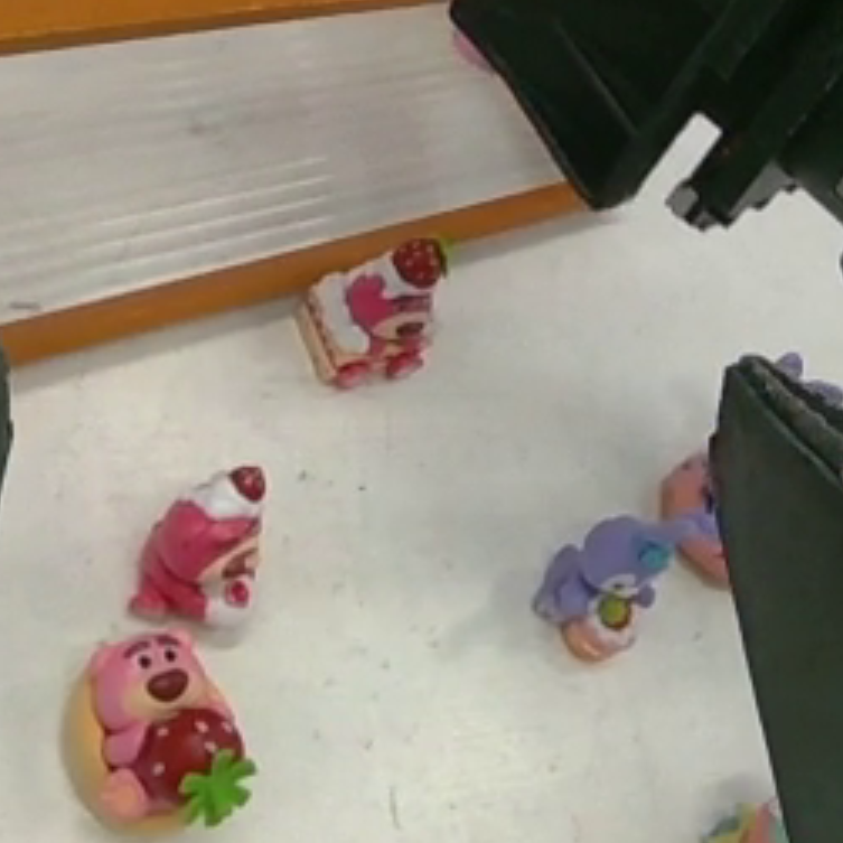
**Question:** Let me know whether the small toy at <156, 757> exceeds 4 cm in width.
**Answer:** Yes

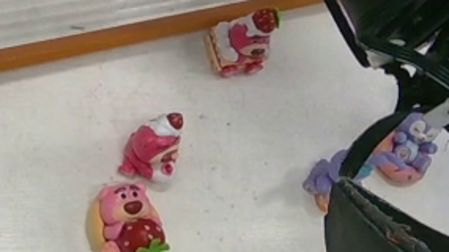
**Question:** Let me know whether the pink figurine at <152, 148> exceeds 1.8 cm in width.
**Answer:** Yes

